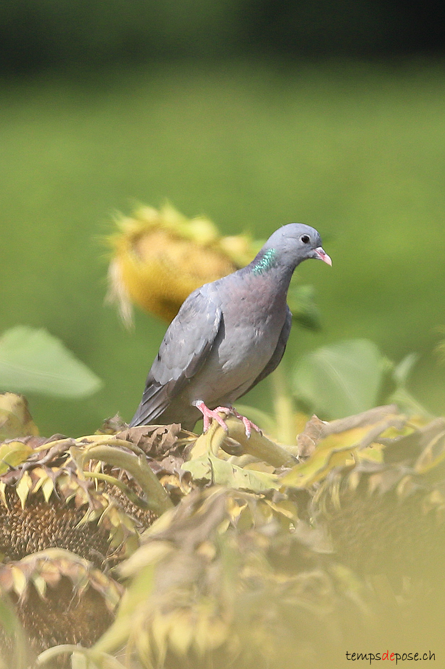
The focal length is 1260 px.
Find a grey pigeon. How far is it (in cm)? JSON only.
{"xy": [227, 337], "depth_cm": 133.5}
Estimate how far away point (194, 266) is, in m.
1.204
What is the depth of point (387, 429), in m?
0.857
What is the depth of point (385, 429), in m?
0.844
